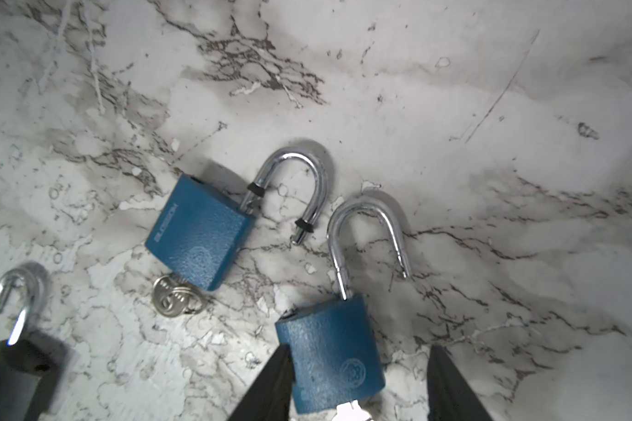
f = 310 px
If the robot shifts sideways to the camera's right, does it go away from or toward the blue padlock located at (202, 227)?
Away from.
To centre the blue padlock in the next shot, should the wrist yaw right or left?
Left.
